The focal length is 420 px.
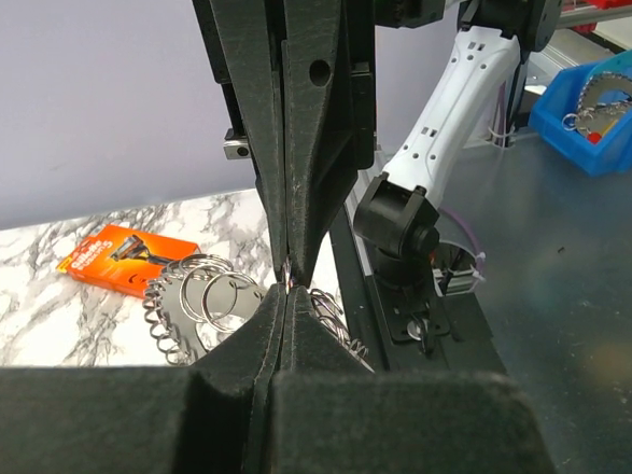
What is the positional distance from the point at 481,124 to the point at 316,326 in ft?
2.466

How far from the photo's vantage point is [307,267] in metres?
0.157

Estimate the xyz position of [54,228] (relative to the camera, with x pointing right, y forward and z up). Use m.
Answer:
(-0.457, 0.721, 0.014)

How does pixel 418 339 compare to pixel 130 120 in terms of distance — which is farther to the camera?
pixel 130 120

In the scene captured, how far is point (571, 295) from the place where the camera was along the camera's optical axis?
511 millimetres

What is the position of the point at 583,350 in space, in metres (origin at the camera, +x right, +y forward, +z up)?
(0.291, 0.460, -0.124)

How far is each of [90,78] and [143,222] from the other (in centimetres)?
23.4

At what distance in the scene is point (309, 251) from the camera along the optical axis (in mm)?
159

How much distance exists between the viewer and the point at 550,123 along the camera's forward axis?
2.246 ft

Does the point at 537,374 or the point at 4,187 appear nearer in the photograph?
the point at 537,374

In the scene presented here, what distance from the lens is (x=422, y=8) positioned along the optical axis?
0.873 feet

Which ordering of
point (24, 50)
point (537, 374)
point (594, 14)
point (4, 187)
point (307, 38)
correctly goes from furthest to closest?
point (594, 14) > point (4, 187) > point (24, 50) > point (537, 374) > point (307, 38)

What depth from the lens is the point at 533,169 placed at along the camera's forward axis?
27.15 inches

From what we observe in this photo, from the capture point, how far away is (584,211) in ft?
1.998

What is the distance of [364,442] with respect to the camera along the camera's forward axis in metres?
0.030

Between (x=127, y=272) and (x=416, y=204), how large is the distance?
413 mm

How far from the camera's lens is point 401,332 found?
496 mm

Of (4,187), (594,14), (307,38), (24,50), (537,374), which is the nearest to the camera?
(307,38)

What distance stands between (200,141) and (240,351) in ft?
2.240

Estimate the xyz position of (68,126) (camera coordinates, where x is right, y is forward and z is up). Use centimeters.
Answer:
(-40.4, 67.5, 18.0)

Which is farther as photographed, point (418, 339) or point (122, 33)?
point (122, 33)

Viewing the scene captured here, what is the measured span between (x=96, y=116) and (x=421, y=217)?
54.3 centimetres

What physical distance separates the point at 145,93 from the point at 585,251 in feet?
2.209
